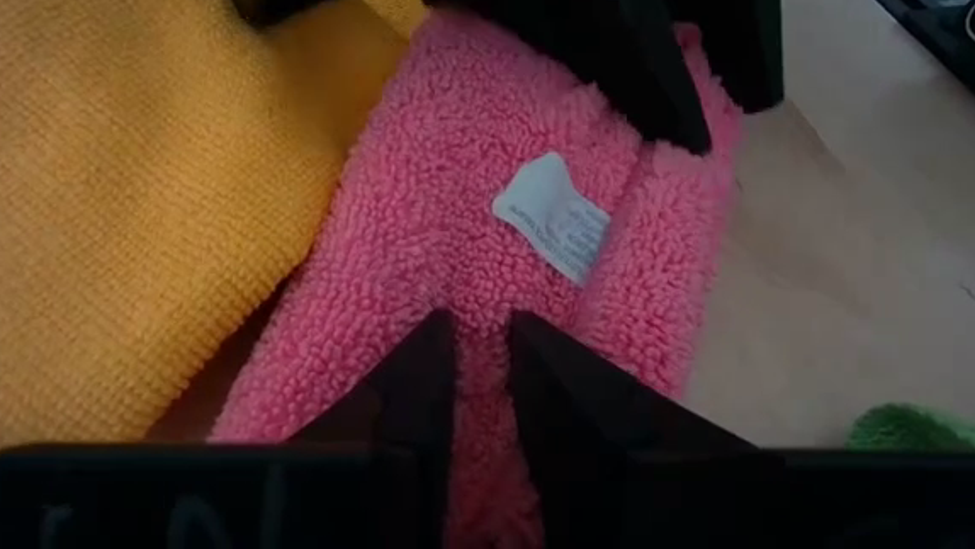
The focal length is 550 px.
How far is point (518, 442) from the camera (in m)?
0.10
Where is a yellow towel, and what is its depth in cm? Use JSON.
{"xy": [124, 131], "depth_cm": 10.2}
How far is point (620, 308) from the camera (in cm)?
10.5
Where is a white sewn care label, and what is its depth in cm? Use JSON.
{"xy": [541, 203], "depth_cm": 11.8}
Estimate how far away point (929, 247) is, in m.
0.14
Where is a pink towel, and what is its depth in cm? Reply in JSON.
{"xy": [483, 107], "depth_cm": 12.5}
